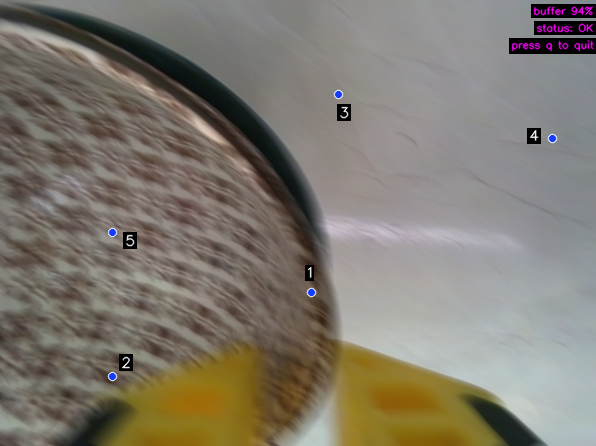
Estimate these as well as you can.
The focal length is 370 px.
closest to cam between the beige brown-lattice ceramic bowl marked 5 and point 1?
Point 1.
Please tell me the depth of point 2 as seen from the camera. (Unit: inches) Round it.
5 inches.
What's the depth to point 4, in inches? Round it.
5 inches.
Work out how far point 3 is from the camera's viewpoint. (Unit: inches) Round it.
5 inches.
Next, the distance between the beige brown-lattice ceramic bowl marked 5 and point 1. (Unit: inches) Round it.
3 inches.
